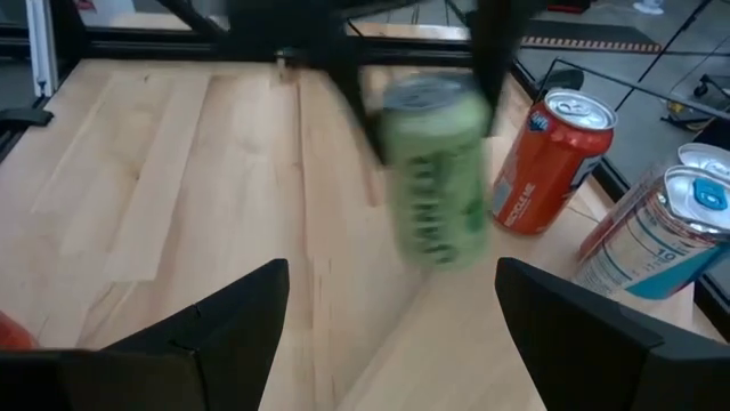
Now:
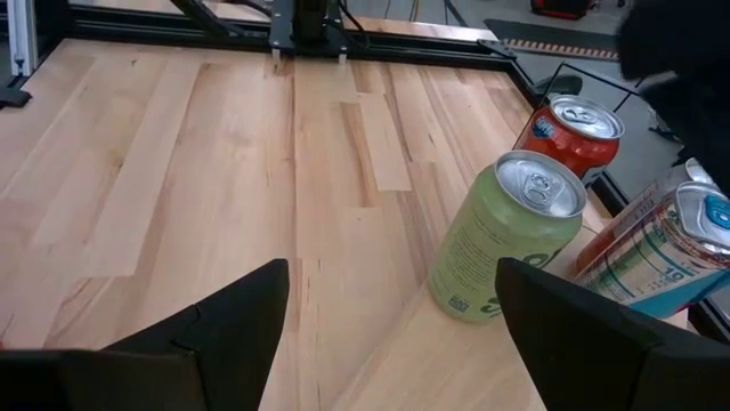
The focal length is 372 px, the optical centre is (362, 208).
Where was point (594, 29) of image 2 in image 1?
[599, 21]
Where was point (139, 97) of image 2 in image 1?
[153, 111]
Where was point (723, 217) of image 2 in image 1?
[711, 198]
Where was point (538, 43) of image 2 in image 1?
[543, 39]
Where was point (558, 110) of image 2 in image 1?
[552, 104]
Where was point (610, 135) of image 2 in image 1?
[604, 125]
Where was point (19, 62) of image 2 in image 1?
[42, 83]
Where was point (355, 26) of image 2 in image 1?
[355, 32]
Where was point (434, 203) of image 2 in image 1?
hidden
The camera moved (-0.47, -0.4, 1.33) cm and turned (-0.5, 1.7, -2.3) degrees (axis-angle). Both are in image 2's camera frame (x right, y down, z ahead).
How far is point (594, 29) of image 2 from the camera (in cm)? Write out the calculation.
Match in image 1: (599, 21)
Lens distortion: small
Corrected for the turn = (599, 21) rotated by (0.5, -1.7, 2.3) degrees = (592, 30)
Disparity in x = 592 - 594 = -2 px, too small to triangulate
Depth: about 353.5 cm
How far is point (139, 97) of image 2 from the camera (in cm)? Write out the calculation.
Match in image 1: (153, 111)
Lens distortion: small
Corrected for the turn = (153, 111) rotated by (0.5, -1.7, 2.3) degrees = (142, 97)
Disparity in x = 142 - 139 = 3 px, too small to triangulate
Depth: about 47.8 cm
